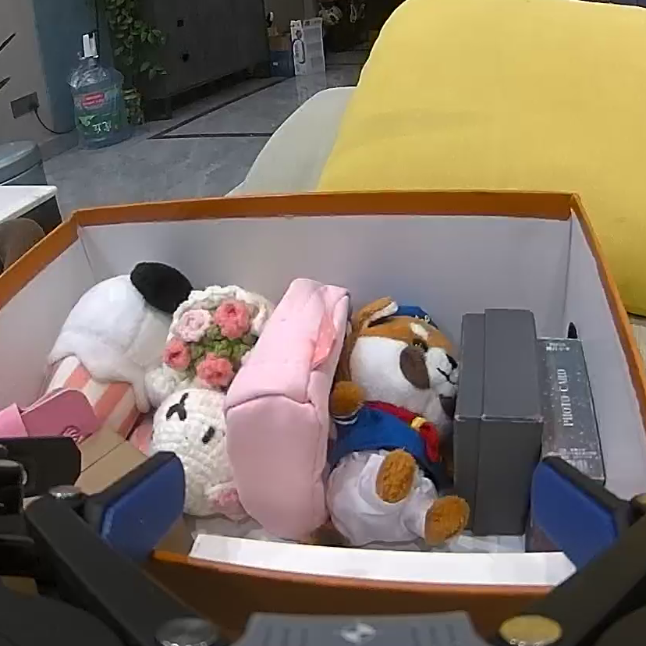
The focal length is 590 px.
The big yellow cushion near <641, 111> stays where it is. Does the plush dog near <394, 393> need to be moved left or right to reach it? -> right
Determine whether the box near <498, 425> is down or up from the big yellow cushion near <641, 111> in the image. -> down
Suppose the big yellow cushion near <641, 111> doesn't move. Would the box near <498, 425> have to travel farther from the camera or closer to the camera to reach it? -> farther
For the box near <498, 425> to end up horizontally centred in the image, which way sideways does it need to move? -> left
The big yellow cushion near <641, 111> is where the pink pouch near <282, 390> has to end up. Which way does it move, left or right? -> right
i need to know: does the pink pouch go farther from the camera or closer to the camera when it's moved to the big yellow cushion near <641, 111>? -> farther
